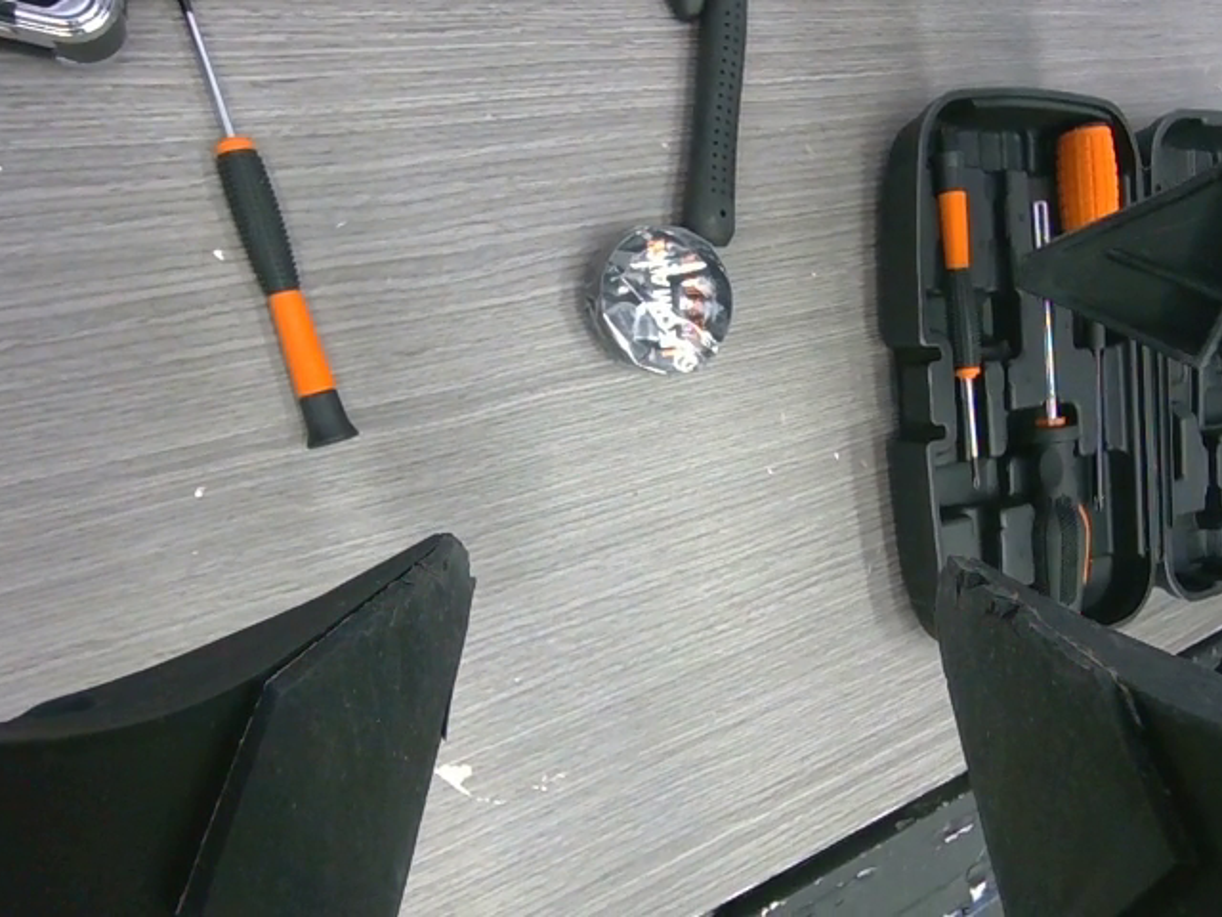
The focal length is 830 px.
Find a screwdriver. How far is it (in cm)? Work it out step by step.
Location: (951, 161)
Endpoints: (947, 140), (980, 486)
Size in the image = √((980 − 947)² + (486 − 140)²) = 348 px
Actual size ≈ 15.4 cm
Depth = focal length × actual size ÷ size in the image = 830 × 15.4 ÷ 348 = 36.7 cm
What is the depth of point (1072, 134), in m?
0.385
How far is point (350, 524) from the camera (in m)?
0.272
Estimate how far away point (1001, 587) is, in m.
0.115
